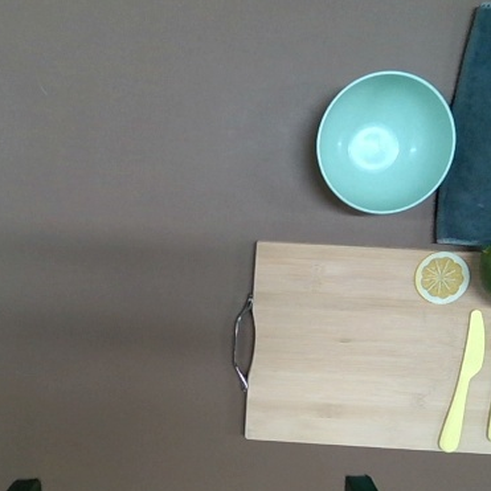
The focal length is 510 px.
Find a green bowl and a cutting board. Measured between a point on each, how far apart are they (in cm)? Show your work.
Green bowl: at (387, 134), depth ≈ 53.4 cm
Cutting board: at (356, 359), depth ≈ 58.6 cm
Offset in the image plane ≈ 24.2 cm
Depth offset = 58.6 - 53.4 = 5.2 cm
Distance = √(offset in the image plane² + depth offset²) = √(24.2² + 5.2²) = 24.8 cm
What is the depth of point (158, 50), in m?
0.532
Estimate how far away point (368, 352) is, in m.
0.584
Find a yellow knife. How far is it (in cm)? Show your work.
Pixel: (474, 348)
Edges: (448, 452), (482, 314)
Span in pixels = √((482 - 448)² + (452 - 314)²) = 142 px
Real span ≈ 16.8 cm
Distance from the camera = focal length × real span / span in pixels = 510 × 16.8 / 142 = 60.3 cm
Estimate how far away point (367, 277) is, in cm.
56.6
